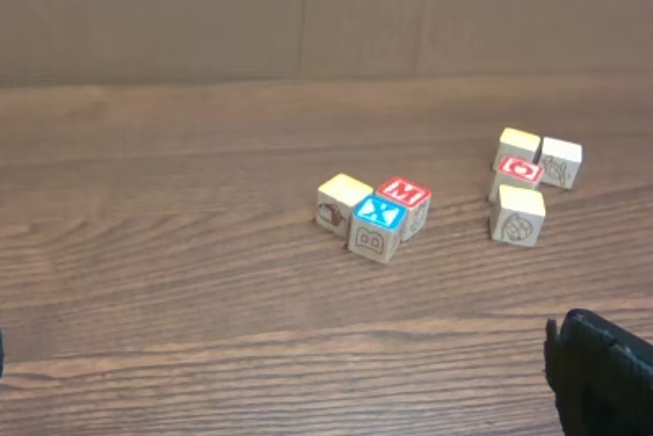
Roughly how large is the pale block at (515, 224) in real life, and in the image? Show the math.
Actual size ≈ 4.0 cm
Edge pixels: (512, 244), (523, 189)
Size in the image = √((523 − 512)² + (244 − 189)²) = 56 px
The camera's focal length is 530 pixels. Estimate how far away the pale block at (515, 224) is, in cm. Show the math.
Depth = focal length × actual size ÷ size in the image = 530 × 4.0 ÷ 56 = 37.9 cm
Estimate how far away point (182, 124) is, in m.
0.524
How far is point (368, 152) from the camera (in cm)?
49.1
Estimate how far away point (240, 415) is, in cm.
26.1
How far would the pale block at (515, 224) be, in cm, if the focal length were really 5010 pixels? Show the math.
Depth = focal length × actual size ÷ size in the image = 5010 × 4.0 ÷ 56 = 357.9 cm
